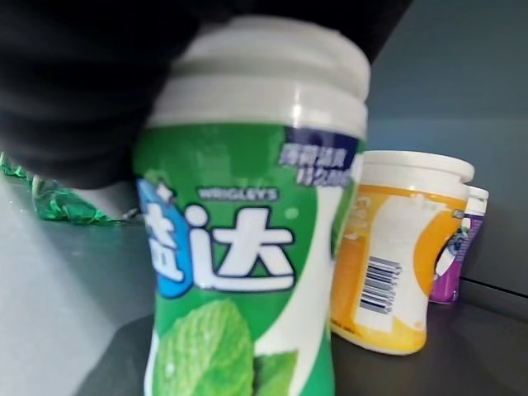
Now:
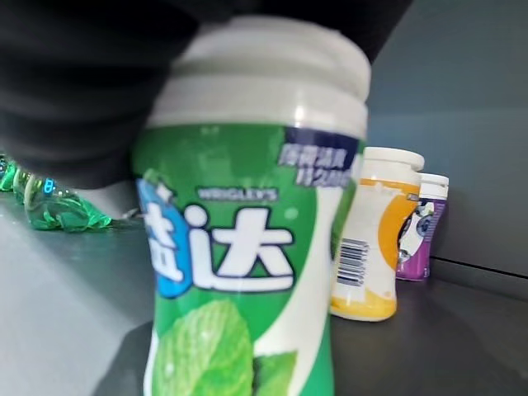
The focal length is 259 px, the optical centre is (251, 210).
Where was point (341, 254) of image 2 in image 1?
[368, 274]
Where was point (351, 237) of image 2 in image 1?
[382, 256]
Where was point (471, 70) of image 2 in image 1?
[520, 73]
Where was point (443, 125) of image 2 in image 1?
[485, 132]
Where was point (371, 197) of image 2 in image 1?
[409, 212]
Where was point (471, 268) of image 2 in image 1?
[506, 294]
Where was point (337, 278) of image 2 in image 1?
[359, 301]
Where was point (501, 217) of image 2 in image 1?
out of view
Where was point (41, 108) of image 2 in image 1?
on the gripper
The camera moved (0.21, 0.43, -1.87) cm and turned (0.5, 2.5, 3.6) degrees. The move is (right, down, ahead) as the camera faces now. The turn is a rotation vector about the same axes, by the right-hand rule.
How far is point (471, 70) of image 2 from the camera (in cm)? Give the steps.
In image 1: (520, 73)
Lens distortion: too large to triangulate
Depth ≈ 24.1 cm
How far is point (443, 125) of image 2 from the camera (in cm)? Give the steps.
In image 1: (485, 132)
Lens distortion: small
With the camera's turn undone = (485, 132) rotated by (-0.5, -2.5, -3.6) degrees = (460, 124)
Shift in x = 460 - 443 = 17 px
Pixels from centre = 460 - 251 = 209 px
Depth = (focal length · move right - pixels from centre · move ahead) / shift = (259 · 0.21 - 209 · (-1.87)) / 17 = (54.39 - (-390.83)) / 17 = 445.22 / 17 = 26.2 cm
